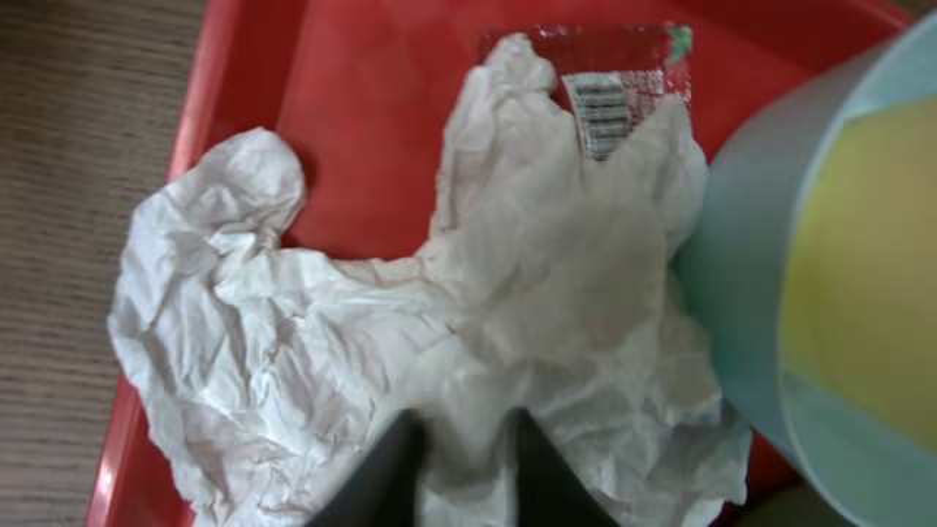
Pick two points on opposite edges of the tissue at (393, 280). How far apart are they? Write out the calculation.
True size ≈ 11.9 cm
Endpoints: (117, 280), (675, 280)
Apparent size = 675 - 117 = 558 px
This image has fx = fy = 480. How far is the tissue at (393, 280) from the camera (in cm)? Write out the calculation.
Depth = focal length * true size / apparent size = 480 * 11.9 / 558 = 10.2 cm
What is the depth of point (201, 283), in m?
0.095
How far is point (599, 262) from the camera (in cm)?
10.2
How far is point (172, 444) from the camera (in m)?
0.101
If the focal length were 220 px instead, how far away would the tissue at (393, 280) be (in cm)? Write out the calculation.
Depth = focal length * true size / apparent size = 220 * 11.9 / 558 = 4.7 cm
